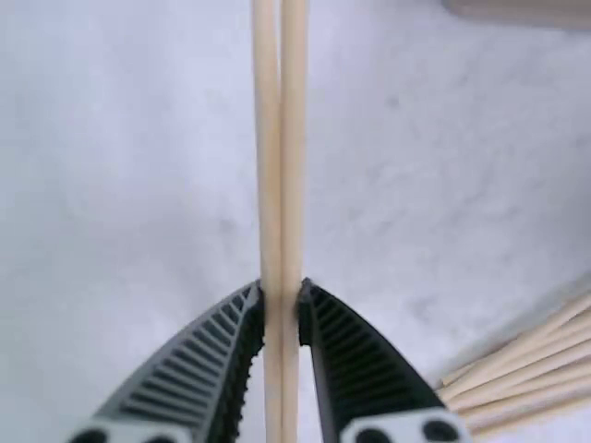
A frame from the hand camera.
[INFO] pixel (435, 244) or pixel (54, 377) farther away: pixel (54, 377)
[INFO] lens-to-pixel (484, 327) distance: 19.5 cm
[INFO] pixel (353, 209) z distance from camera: 19.3 cm
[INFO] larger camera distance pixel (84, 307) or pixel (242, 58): pixel (84, 307)
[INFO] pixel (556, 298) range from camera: 18.9 cm
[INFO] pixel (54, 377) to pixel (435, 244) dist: 21.0 cm
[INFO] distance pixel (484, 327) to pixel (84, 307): 19.8 cm
